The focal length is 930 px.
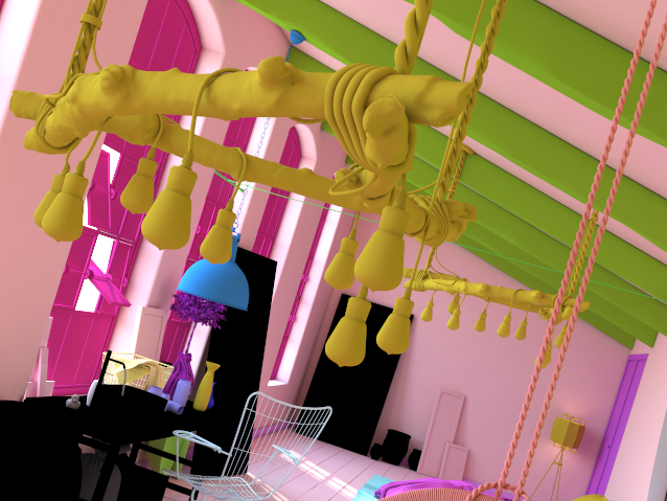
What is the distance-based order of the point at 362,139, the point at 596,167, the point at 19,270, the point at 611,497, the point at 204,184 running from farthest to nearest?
the point at 611,497 > the point at 204,184 > the point at 596,167 > the point at 19,270 > the point at 362,139

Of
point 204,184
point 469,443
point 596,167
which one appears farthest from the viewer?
point 469,443

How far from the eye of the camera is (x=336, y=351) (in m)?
2.27

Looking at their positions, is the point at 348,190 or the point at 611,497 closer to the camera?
the point at 348,190

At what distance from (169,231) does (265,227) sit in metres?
8.63

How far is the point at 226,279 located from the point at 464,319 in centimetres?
796

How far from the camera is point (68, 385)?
22.0 feet

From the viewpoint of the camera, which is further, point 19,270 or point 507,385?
point 507,385

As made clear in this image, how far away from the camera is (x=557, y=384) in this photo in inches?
532

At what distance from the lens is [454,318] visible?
763 centimetres

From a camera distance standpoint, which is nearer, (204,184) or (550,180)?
(550,180)

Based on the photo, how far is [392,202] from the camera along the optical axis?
2.34 meters

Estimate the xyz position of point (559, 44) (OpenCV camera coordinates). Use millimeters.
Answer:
(1029, -932, 4293)

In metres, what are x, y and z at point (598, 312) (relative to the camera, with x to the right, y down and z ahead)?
(3.36, 0.78, 11.74)

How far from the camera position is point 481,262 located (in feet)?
45.7

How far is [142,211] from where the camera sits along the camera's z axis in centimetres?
291

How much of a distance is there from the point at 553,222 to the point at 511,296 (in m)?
1.22

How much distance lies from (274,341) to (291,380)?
6.01ft

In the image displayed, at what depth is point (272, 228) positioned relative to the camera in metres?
10.8

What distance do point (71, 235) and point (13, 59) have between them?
2.70 metres

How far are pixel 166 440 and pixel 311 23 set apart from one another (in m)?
3.63

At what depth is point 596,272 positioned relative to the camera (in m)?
10.0

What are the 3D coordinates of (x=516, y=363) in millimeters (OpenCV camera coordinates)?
(2718, 1673, 13648)
